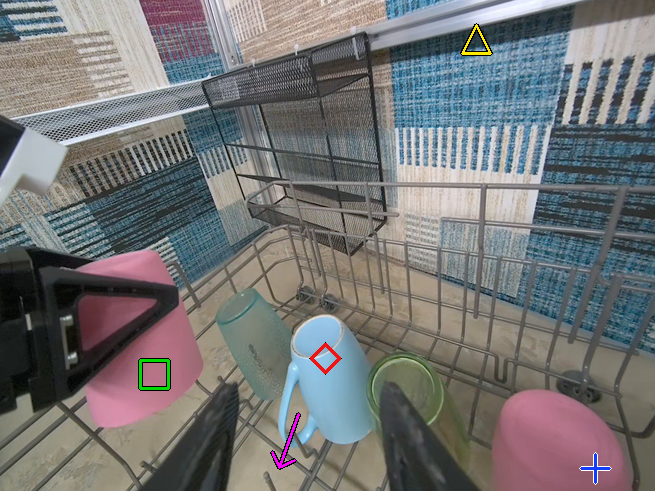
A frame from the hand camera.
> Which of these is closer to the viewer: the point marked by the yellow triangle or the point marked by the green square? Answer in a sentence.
That's the point marked by the green square.
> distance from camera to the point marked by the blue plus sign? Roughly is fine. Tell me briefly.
Somewhere near 17 cm.
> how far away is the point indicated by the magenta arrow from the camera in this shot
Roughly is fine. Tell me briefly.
32 cm, roughly.
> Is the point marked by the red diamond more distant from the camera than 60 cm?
Nope.
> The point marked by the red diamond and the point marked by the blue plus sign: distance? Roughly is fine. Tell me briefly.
About 18 cm.
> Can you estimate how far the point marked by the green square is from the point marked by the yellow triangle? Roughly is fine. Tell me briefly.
About 48 cm apart.
